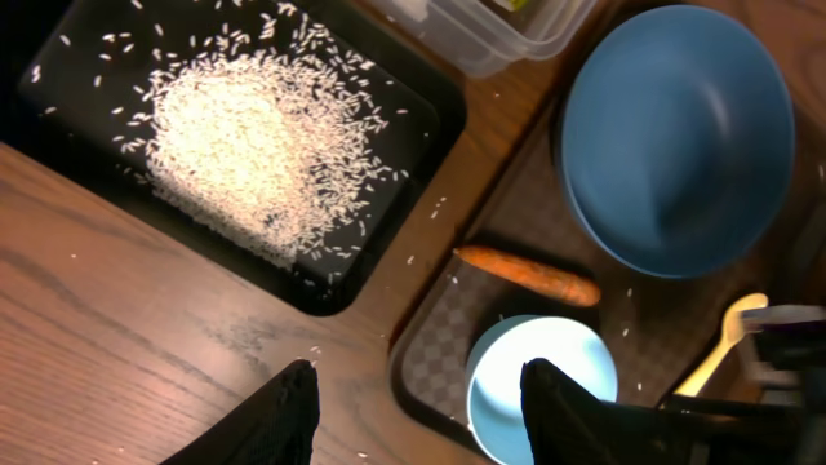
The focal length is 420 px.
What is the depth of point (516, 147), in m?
0.342
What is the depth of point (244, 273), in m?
0.278
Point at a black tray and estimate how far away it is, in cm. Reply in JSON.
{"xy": [65, 137], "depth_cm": 27.8}
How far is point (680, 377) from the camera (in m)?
0.387
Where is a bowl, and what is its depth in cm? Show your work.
Pixel: (678, 150)
Edge pixels: (562, 141), (794, 141)
Size in the image = 794 - 562 = 232 px
Physical size: about 18.3 cm
Distance = focal length * physical size / size in the image = 420 * 18.3 / 232 = 33.1 cm
